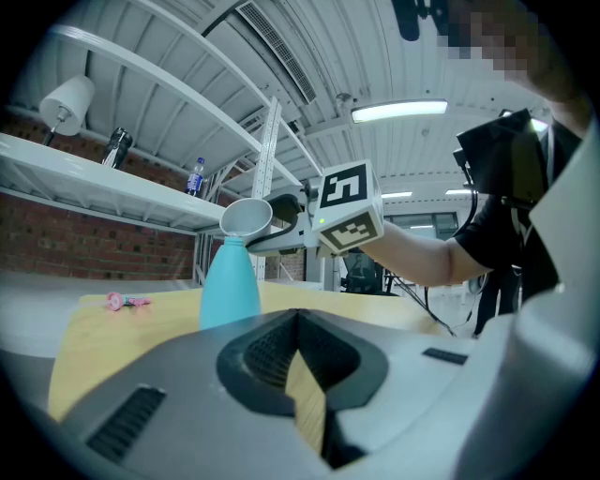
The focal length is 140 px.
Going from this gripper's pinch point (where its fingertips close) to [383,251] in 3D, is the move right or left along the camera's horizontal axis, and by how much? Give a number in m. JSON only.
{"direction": "right", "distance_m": 0.142}

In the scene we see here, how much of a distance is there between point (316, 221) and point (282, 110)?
1.886m

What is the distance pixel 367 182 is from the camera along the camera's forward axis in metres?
0.126

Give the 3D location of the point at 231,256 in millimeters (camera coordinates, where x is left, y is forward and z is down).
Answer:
(79, 154, 20)

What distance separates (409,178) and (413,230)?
234.7 cm

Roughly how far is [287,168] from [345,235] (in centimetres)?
153.3

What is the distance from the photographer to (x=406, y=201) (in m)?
4.090

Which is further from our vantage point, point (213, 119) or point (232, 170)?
point (232, 170)

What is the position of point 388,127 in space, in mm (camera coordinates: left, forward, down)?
(-1388, 1640, -1739)

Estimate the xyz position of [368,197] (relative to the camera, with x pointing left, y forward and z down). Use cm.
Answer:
(-6.3, 11.8, -3.8)

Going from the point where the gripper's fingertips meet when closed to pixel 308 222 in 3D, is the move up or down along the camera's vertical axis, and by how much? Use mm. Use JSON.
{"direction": "up", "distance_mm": 76}

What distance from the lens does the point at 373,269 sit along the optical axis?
1.722 metres

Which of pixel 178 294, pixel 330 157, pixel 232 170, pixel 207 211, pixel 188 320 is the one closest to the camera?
pixel 188 320

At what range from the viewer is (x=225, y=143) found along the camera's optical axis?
62.2 cm

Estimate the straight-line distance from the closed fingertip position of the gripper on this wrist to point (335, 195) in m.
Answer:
0.110

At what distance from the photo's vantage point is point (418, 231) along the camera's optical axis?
4.084 m

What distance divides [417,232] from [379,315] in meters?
5.535

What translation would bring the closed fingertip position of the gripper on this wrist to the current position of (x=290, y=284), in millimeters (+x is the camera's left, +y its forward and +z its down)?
(92, 1158, 363)

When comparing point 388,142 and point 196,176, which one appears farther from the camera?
point 388,142

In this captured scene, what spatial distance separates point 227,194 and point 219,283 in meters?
1.242

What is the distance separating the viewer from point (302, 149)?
1.135m

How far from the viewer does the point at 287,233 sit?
19.3cm

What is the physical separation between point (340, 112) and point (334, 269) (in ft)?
7.866

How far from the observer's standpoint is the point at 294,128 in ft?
5.240

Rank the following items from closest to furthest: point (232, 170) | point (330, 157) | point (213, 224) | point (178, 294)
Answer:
point (178, 294) < point (213, 224) < point (232, 170) < point (330, 157)

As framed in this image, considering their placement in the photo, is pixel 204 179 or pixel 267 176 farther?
pixel 204 179

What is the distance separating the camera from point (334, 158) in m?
2.565
